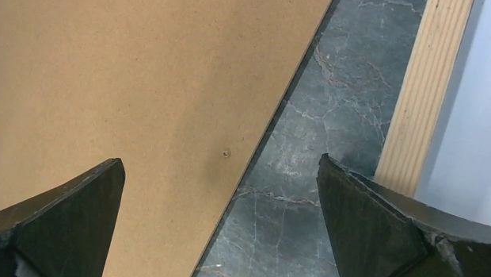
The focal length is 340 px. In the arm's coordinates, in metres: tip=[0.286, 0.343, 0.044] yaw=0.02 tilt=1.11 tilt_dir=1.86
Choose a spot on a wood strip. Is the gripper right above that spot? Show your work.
Wood strip: at (401, 140)
Going straight down, the gripper lands at: (251, 167)
Gap right in the image ≈ 0.071 m
Gap up in the image ≈ 0.009 m
Image right, in the arm's axes = (cos(yaw), sin(yaw)) = (cos(0.02), sin(0.02)) = (1.000, 0.020)
Image up, in the arm's axes = (-sin(yaw), cos(yaw)) = (-0.020, 1.000)
Move = gap right × image right + gap up × image up = 0.071 × (1.000, 0.020) + 0.009 × (-0.020, 1.000) = (0.071, 0.010) m
New position = tip + move = (0.286, 0.343) + (0.071, 0.010) = (0.357, 0.353) m
Length of the move = √(0.071² + 0.010²) = 0.072 m
Lined up (within 0.02 m)? 0.072 ≥ 0.02, so no
